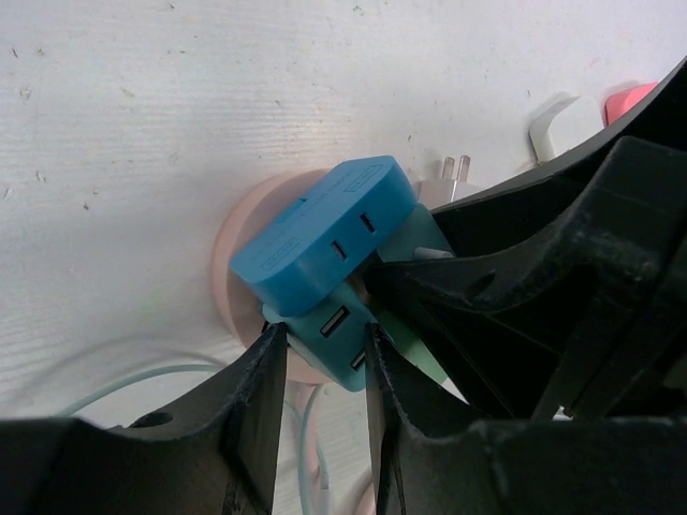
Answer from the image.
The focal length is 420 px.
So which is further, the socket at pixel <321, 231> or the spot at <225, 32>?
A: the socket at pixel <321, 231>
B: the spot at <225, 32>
B

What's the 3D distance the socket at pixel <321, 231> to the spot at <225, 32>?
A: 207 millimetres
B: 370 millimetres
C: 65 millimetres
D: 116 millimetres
D

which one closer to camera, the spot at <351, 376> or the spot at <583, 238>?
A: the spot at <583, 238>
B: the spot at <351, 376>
A

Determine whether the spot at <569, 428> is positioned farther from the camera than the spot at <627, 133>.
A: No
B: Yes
A

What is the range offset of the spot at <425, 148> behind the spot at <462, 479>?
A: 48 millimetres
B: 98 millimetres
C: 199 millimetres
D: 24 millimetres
C

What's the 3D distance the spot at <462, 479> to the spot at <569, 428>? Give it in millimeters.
11 millimetres.

